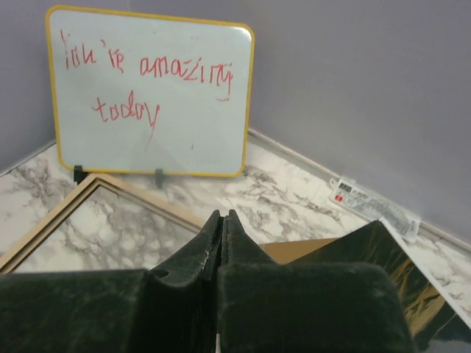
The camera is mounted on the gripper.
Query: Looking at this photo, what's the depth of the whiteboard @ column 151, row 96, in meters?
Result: 0.52 m
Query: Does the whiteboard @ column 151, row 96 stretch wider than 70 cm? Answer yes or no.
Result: no
